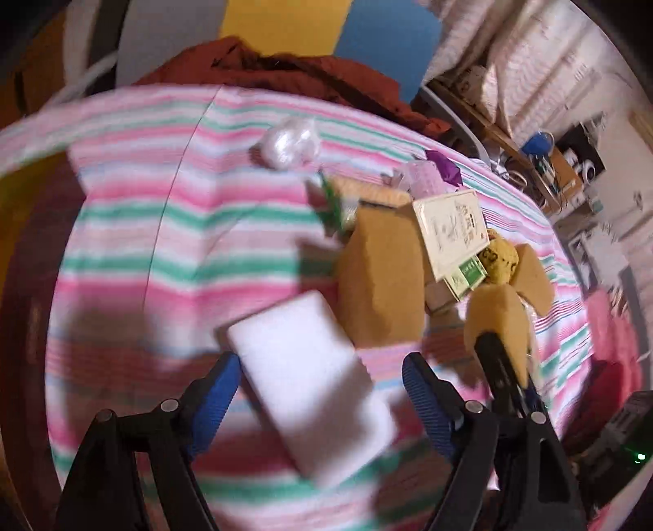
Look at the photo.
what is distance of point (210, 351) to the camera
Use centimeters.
I'd say 13 cm.

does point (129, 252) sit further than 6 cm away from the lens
Yes.

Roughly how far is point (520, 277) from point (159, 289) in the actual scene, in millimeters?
They're about 308 mm apart.

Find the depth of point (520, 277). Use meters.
0.20 m, roughly.

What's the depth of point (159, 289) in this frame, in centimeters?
13 cm or so.

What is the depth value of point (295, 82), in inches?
About 14 in from the camera.

